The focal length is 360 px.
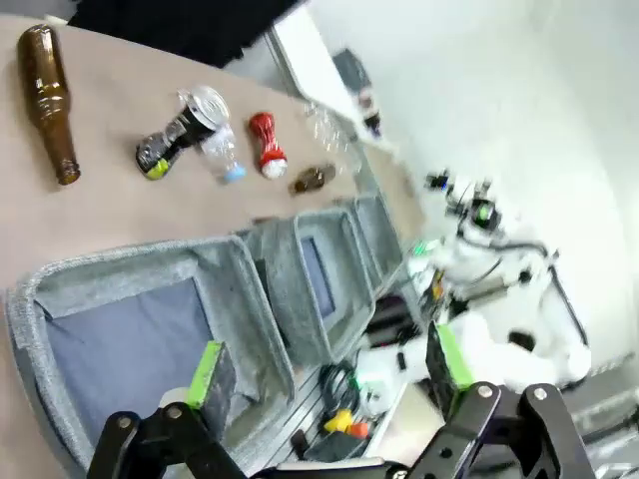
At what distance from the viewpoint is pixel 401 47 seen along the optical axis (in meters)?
2.724

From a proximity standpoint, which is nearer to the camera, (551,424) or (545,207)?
(551,424)

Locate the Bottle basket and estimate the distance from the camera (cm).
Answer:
(240,288), 44.6 cm

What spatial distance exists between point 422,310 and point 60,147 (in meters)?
1.992

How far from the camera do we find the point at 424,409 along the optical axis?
1181 mm

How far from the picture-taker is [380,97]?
327.7 cm

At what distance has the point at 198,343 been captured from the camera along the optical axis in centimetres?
40.3

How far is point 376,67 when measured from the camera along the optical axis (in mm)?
2999

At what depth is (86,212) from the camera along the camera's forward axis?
325mm

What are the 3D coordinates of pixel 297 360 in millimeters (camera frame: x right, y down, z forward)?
(-34, 166, 502)

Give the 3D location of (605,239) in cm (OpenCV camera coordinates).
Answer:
(265.9, -5.7, 263.0)

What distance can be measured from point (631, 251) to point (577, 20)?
206.2 centimetres

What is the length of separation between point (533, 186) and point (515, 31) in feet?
4.785

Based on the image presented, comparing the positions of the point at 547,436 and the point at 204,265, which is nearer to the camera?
the point at 547,436

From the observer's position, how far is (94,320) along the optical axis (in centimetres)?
29.2

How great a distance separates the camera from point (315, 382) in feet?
2.776

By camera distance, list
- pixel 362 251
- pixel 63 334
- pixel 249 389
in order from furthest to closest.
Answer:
pixel 362 251, pixel 249 389, pixel 63 334

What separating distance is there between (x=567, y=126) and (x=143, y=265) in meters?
3.456
